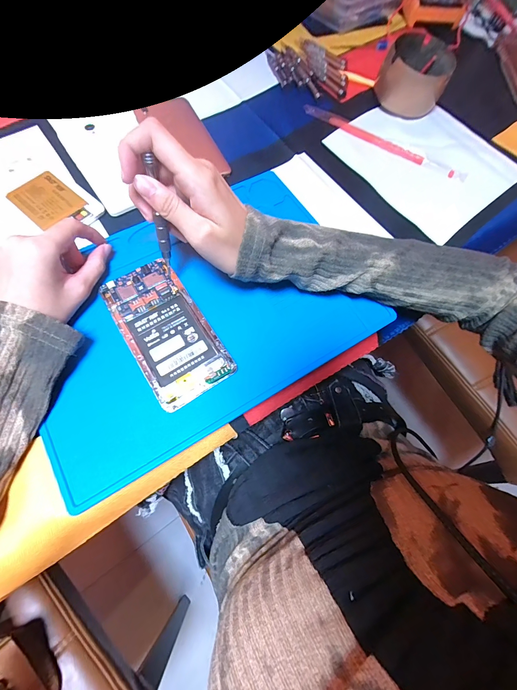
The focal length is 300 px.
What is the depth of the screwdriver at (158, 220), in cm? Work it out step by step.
Edges: (147, 152), (169, 275)
Physical size across the line of sight ~ 10.0 cm
Size in pixels = sqrt((169 - 147)**2 + (275 - 152)**2) = 125 px
Distance from the camera = focal length * physical size / size in pixels = 300 * 10.0 / 125 = 24.0 cm
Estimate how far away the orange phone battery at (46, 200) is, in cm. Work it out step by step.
Edges: (6, 195), (87, 203)
Physical size across the line of sight ~ 8.9 cm
Size in pixels = sqrt((87 - 6)**2 + (203 - 195)**2) = 81 px
Distance from the camera = focal length * physical size / size in pixels = 300 * 8.9 / 81 = 33.0 cm
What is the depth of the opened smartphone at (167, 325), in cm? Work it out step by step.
Edges: (129, 272), (202, 394)
Physical size across the line of sight ~ 12.9 cm
Size in pixels = sqrt((202 - 129)**2 + (394 - 272)**2) = 142 px
Distance from the camera = focal length * physical size / size in pixels = 300 * 12.9 / 142 = 27.3 cm
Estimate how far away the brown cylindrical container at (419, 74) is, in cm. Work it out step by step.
Edges: (434, 36), (392, 115)
Physical size across the line of sight ~ 11.8 cm
Size in pixels = sqrt((434 - 392)**2 + (115 - 36)**2) = 89 px
Distance from the camera = focal length * physical size / size in pixels = 300 * 11.8 / 89 = 39.8 cm
